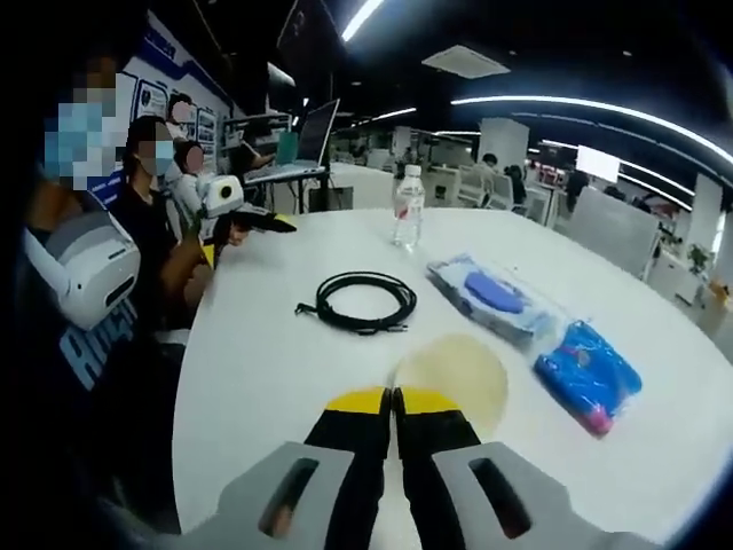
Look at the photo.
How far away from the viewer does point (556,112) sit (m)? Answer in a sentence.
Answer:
Relative to the camera, point (556,112) sits at a depth of 2.996 m.
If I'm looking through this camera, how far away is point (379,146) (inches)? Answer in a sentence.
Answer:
The estimated depth of point (379,146) from the camera is 199.5 in.
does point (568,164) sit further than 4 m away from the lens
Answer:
No
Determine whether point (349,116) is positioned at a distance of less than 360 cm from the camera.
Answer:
No
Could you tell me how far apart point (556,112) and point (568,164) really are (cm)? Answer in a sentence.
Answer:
distance from point (556,112) to point (568,164) is roughly 185.0 cm
